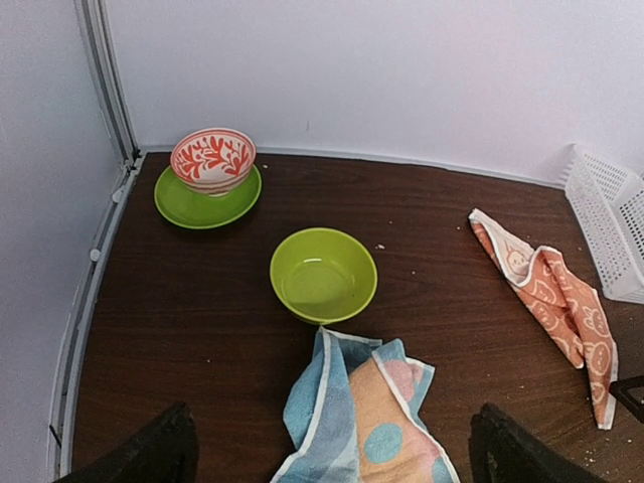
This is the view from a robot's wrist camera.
Would the green plate at pixel column 186, row 208 remain out ahead of the end effector after it moves 200 mm forward?
Answer:
yes
